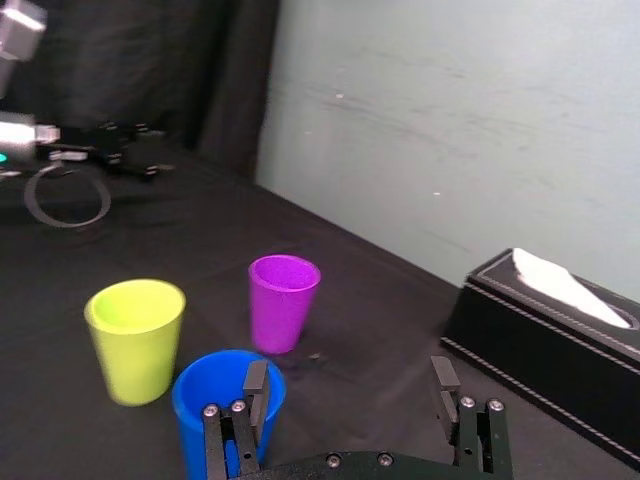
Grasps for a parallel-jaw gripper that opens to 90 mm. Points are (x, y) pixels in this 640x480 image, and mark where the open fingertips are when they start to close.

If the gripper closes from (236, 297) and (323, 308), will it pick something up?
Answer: Yes

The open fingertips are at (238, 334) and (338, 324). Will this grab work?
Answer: No

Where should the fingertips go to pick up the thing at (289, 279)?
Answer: [[237, 291], [325, 303]]

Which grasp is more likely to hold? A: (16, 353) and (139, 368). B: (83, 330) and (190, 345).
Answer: B

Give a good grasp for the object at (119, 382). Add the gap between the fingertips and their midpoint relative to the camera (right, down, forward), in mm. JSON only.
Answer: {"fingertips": [[75, 343], [197, 329]], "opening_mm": 85, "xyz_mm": [-141, 69, 299]}

